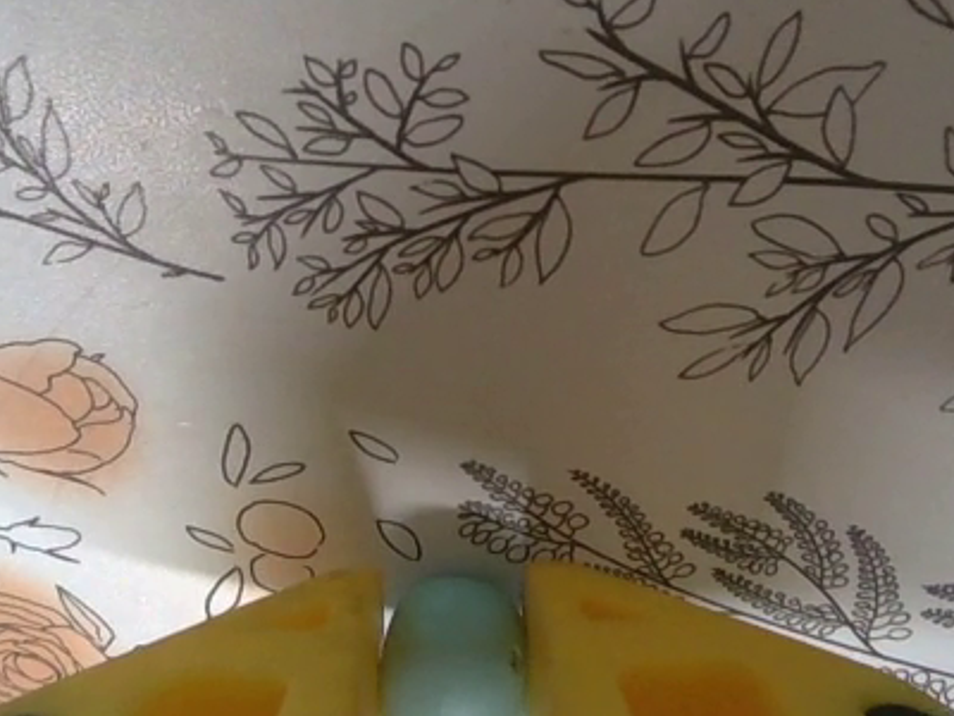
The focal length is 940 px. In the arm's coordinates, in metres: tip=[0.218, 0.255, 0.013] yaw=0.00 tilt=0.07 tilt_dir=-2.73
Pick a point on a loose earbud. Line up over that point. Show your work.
Loose earbud: pixel (451, 686)
Spot straight below the gripper: (452, 607)
Gap right in the picture ≈ 0.000 m
Gap up in the picture ≈ -0.001 m
Picture right, in the arm's axes = (cos(yaw), sin(yaw)) = (cos(0.00), sin(0.00)) = (1.000, 0.000)
Picture up, in the arm's axes = (-sin(yaw), cos(yaw)) = (0.000, 1.000)
Move = gap right × picture right + gap up × picture up = 0.000 × (1.000, 0.000) + (-0.001) × (0.000, 1.000) = (0.000, -0.001) m
Target = tip + move = (0.218, 0.255) + (0.000, -0.001) = (0.218, 0.254) m
Length of the move = √(0.000² + (-0.001)²) = 0.001 m
Lined up before moving (within 0.02 m)? 0.001 < 0.02, so yes
